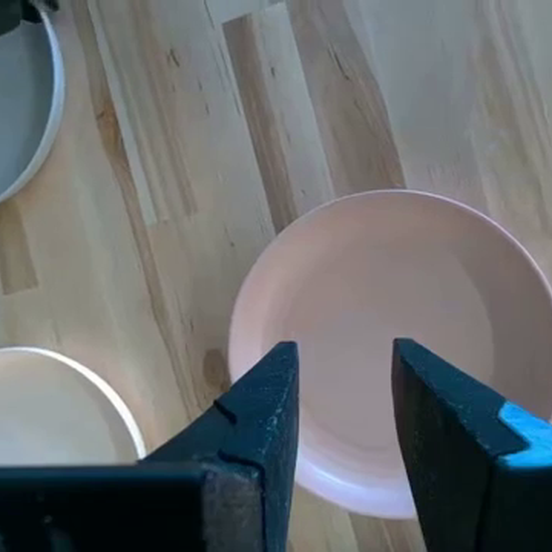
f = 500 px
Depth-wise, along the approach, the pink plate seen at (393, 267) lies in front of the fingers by 0.202 m.
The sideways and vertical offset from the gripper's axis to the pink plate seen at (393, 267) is 0.048 m right and 0.050 m down.
